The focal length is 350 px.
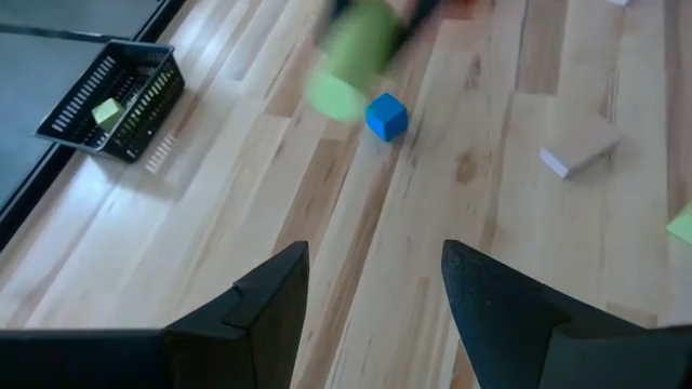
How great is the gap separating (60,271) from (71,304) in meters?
0.04

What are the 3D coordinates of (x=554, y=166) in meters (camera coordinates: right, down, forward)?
(0.181, -0.027, 0.306)

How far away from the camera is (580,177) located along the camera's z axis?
0.30 metres

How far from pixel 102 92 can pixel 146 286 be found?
28.0 centimetres

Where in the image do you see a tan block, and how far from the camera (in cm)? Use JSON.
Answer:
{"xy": [580, 151], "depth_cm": 29.8}

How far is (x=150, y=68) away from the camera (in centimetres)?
46.3

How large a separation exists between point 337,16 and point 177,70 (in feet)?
1.13

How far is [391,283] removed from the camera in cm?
29.4

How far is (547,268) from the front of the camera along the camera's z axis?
27.5 cm

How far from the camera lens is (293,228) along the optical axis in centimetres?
33.6

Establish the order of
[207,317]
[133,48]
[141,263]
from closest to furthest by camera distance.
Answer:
[207,317]
[141,263]
[133,48]

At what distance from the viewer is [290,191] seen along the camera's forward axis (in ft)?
1.17

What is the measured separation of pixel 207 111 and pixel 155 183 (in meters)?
0.11

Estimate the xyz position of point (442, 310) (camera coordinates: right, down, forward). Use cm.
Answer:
(7.5, 9.0, 27.7)

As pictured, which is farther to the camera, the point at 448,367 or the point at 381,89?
the point at 381,89

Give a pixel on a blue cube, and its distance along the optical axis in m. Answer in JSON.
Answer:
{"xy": [386, 115], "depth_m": 0.337}

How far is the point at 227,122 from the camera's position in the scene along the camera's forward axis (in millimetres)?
417

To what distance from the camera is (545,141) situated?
1.064 ft

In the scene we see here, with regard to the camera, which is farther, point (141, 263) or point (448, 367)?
point (141, 263)
